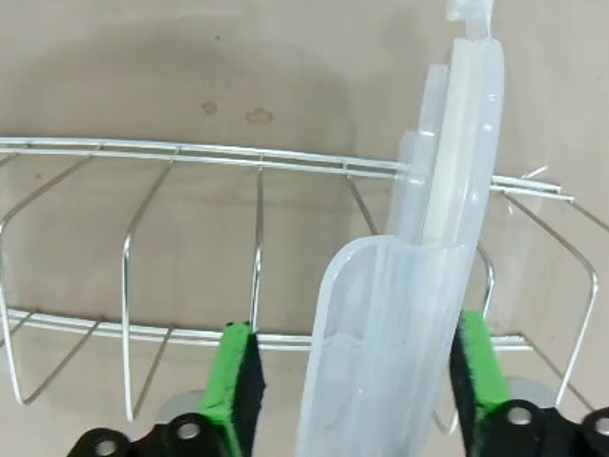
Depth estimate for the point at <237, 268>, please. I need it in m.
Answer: 0.257 meters
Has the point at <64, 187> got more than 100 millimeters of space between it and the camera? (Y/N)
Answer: Y
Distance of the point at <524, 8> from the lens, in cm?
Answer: 22.6 centimeters
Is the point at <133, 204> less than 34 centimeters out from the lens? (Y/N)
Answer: Y
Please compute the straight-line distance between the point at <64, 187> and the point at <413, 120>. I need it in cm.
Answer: 16.7 centimeters
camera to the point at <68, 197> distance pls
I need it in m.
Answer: 0.241 meters
